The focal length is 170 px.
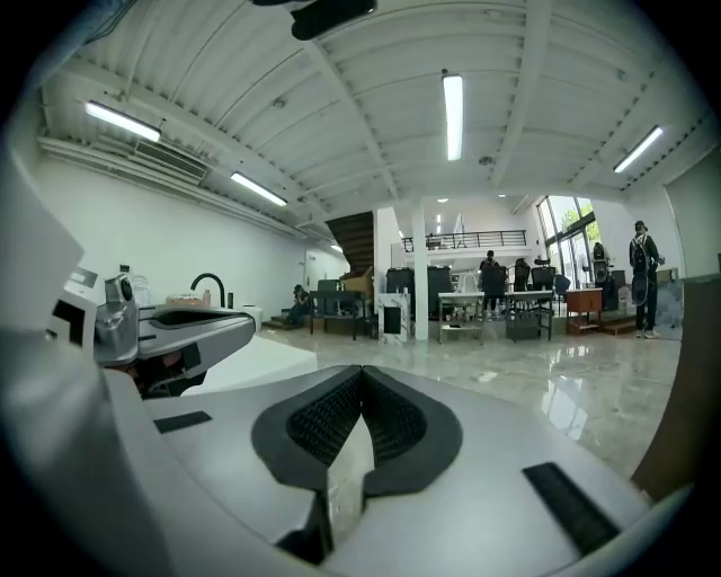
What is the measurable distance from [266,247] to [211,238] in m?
1.481

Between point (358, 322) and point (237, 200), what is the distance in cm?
403.8

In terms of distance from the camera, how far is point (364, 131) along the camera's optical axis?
1755 millimetres

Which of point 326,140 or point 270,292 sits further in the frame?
point 270,292

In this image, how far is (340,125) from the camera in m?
1.784

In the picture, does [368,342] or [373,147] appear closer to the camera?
[373,147]

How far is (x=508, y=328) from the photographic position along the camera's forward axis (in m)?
2.388

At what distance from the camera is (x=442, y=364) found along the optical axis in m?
1.684

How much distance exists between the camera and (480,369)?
1.434 metres

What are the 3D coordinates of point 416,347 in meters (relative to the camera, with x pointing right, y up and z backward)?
(0.806, -0.977, -2.365)

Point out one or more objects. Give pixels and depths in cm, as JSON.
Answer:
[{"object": "black faucet", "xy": [222, 291], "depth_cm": 80.3}]

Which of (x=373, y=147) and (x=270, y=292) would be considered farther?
(x=270, y=292)

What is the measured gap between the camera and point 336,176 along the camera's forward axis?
9.511ft

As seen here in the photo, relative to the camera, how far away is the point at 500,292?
2.744 meters

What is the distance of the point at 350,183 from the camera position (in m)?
3.117

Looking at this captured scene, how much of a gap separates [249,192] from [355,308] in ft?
11.208

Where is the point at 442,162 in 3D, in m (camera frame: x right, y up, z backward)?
(1.355, 2.005, -2.377)

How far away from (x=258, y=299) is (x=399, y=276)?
3523 millimetres
